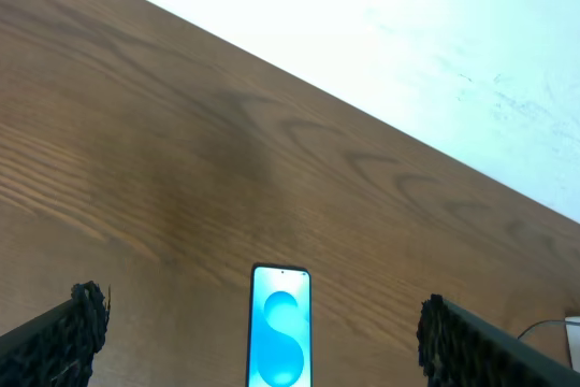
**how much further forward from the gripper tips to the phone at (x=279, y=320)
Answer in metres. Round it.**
0.23 metres

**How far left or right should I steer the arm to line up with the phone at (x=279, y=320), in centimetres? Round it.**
right 2 centimetres

